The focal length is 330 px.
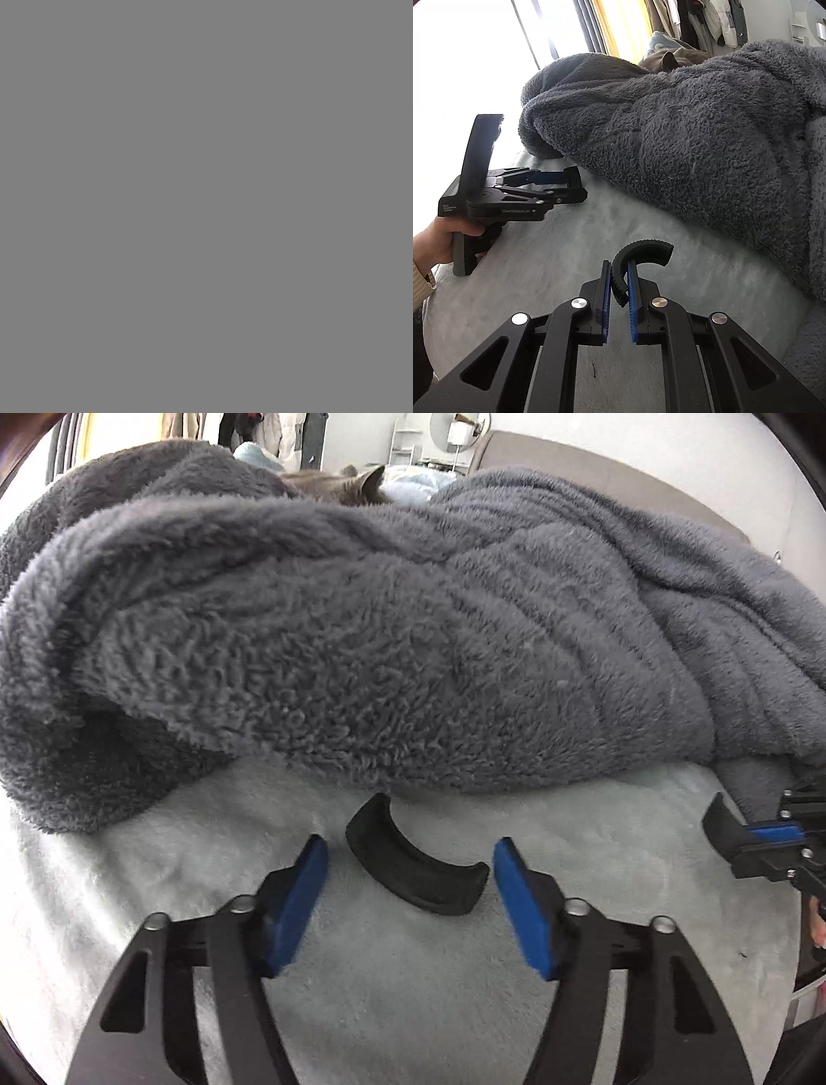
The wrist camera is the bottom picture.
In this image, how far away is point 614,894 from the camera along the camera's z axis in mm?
113

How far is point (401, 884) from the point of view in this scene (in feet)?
0.351

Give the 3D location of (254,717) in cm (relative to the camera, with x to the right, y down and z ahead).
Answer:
(-3.8, -0.8, 7.1)

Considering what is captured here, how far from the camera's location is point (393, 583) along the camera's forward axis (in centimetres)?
9.4

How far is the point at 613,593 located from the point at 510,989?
205 millimetres

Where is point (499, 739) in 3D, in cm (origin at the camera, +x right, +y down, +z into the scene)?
(3.0, -0.3, 11.2)

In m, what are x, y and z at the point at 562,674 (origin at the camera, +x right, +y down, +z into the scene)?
(0.062, -0.031, 0.122)

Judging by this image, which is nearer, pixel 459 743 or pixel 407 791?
pixel 459 743

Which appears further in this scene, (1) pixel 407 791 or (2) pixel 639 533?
(2) pixel 639 533

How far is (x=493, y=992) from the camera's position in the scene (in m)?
0.083

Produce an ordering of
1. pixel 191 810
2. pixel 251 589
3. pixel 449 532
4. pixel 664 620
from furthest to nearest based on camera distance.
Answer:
pixel 664 620 > pixel 449 532 > pixel 191 810 > pixel 251 589

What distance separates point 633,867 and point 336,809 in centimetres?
14.4

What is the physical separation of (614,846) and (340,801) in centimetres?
13.4

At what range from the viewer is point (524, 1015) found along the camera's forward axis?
7.6 centimetres

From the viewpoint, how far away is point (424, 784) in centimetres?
11.4

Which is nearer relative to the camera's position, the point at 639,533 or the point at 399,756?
the point at 399,756

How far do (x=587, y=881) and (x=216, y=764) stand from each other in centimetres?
17.3

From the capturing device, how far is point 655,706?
0.139 meters

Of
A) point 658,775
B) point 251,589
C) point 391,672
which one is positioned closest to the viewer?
point 251,589

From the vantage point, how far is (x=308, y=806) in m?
0.130

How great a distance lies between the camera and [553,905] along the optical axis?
75 mm

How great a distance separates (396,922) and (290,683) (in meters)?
0.083

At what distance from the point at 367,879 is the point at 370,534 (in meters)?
0.133
